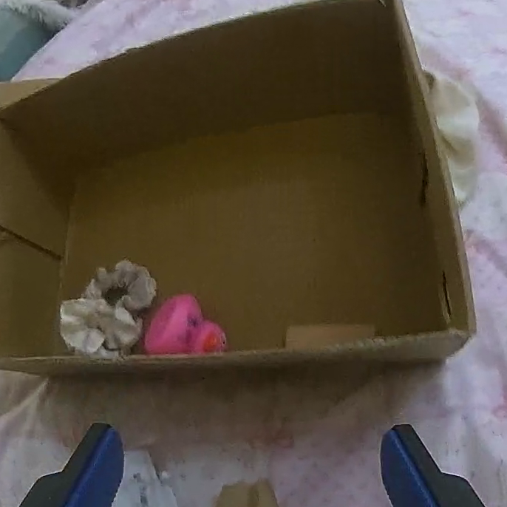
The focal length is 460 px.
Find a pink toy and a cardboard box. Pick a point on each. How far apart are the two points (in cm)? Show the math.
Pink toy: at (178, 328), depth: about 25.1 cm
Cardboard box: at (264, 162), depth: about 30.3 cm
Gap in the image plane: about 12.4 cm
Depth gap = 30.3 - 25.1 = 5.2 cm
Total distance = sqrt(gap in the image plane^2 + depth gap^2) = sqrt(12.4^2 + 5.2^2) = 13.4 cm
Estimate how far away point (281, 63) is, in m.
0.245
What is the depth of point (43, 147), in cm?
31.6
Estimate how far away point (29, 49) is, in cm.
57.3
